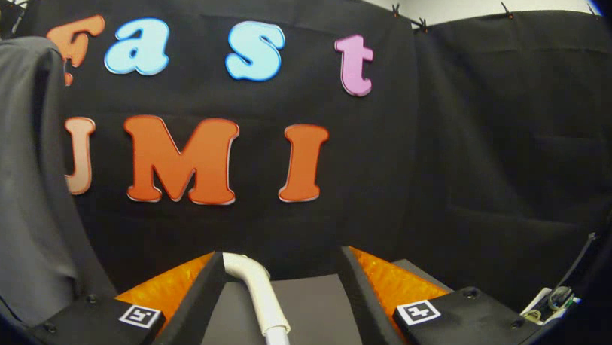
The distance from the camera to the black cloth wall at (472,135) is 89.0 centimetres.
Of the two, the spot at pixel (92,202) and the spot at pixel (269,13), the one nearest the camera is the spot at pixel (92,202).
Relative to the camera, the spot at pixel (148,180) sits at a depth of 68.8 centimetres.
The spot at pixel (284,15) has a depth from the camera of 73.6 centimetres.
When the spot at pixel (247,319) and the spot at pixel (126,177) are compared by distance to the camera, the closer is the spot at pixel (247,319).
The estimated depth of the spot at pixel (400,140) from the camera is 105.0 centimetres.
